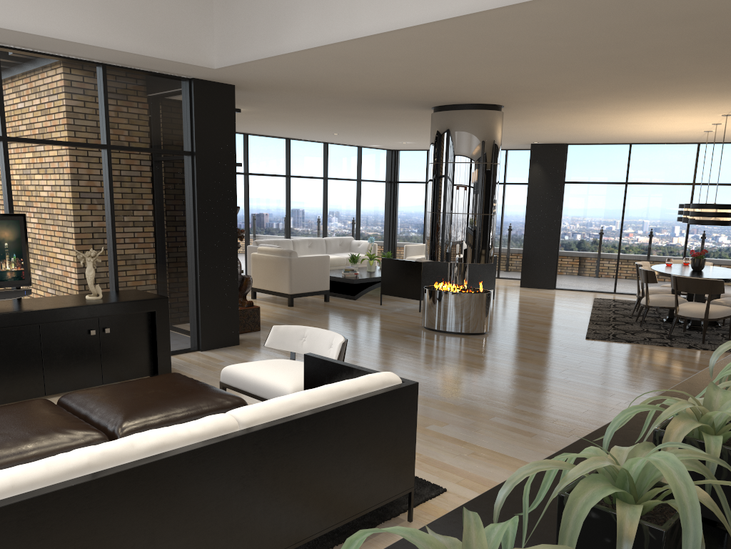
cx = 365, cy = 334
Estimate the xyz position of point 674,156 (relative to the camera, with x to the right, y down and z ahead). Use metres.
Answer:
(5.47, -3.16, 11.16)

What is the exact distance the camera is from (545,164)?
11.9m

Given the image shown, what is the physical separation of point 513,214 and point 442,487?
10852 mm

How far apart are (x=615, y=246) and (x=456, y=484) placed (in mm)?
9437

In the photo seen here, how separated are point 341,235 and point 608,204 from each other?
17.6 feet

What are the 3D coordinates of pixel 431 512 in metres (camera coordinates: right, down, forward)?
(0.35, 0.95, 3.36)

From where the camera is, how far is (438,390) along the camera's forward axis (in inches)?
218

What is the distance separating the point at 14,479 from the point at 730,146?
12.1 metres

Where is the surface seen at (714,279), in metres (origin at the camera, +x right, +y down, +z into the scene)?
(4.36, -0.70, 7.87)

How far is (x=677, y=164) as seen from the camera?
1116 centimetres

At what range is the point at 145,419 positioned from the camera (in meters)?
3.35

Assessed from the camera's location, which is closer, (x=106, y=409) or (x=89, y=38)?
(x=106, y=409)

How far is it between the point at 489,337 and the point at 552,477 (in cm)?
686

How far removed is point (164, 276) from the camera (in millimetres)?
6357

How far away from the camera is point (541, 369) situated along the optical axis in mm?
6335

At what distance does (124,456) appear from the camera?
6.84ft

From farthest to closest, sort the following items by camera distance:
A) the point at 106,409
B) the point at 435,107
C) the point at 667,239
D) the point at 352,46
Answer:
the point at 667,239 → the point at 435,107 → the point at 352,46 → the point at 106,409

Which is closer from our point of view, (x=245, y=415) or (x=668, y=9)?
(x=245, y=415)

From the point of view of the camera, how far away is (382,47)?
4.72m

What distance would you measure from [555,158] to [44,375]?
984 centimetres

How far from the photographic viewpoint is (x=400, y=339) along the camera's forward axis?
7.55 metres

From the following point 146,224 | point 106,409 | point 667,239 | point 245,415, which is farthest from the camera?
point 667,239

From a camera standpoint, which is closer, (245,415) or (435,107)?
(245,415)
